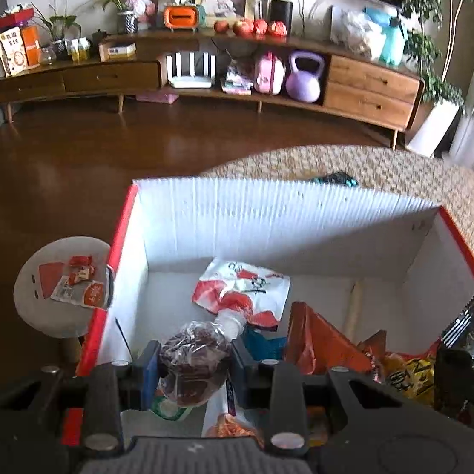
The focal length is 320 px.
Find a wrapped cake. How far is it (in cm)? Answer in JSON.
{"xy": [194, 369], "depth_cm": 13.1}
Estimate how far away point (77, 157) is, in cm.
142.3
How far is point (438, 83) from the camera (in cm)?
106.5
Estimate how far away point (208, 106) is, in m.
1.699
